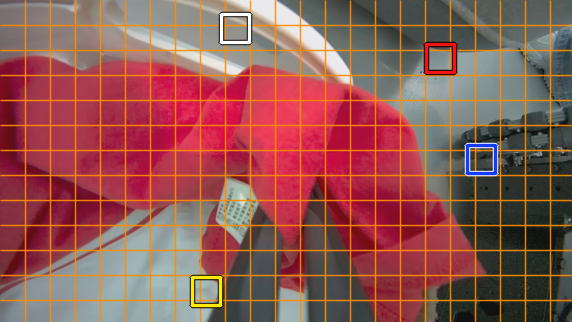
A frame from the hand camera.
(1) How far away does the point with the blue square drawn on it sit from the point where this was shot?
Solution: 0.275 meters
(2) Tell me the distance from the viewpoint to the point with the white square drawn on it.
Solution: 0.262 meters
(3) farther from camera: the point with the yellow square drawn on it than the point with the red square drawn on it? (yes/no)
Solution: no
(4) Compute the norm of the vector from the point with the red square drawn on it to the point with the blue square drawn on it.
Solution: 0.202 meters
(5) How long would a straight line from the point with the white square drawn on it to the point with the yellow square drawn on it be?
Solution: 0.277 meters
